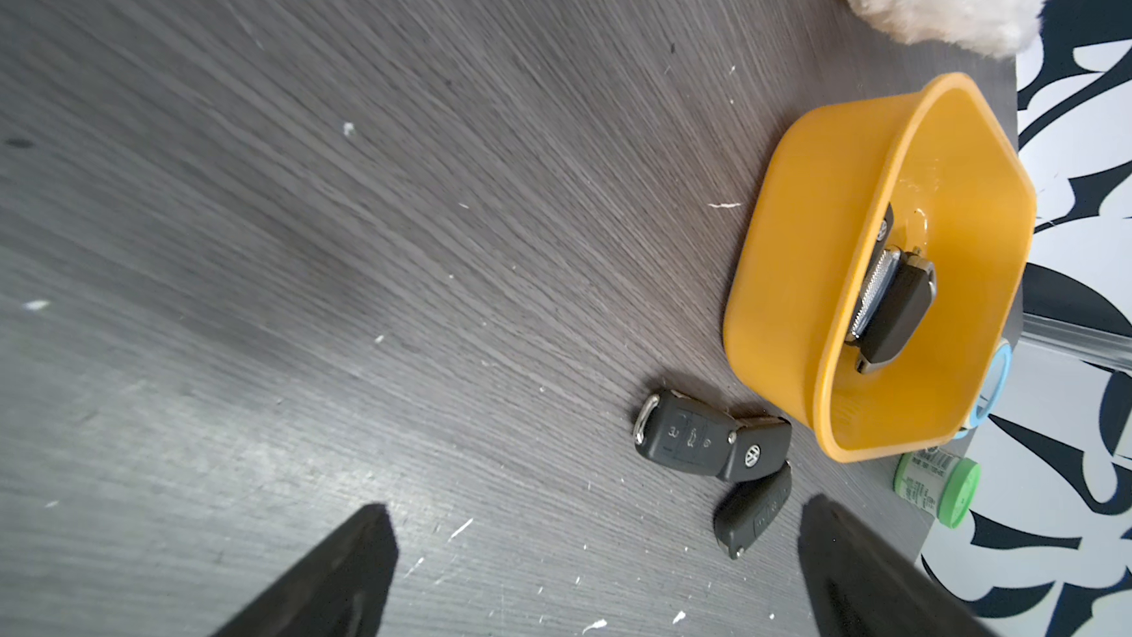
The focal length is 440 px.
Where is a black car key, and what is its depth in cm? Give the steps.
Position in the image: (752, 506)
Edge pixels: (719, 543), (787, 464)
Apparent size = √((787 - 719)² + (543 - 464)²) = 104 px
True size ≈ 6.4 cm
Depth = focal length × true size / apparent size = 440 × 6.4 / 104 = 27.1 cm
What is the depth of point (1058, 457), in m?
0.604
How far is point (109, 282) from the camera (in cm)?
10.1
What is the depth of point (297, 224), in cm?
11.9
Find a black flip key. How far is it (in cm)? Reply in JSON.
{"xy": [761, 447], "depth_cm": 25.2}
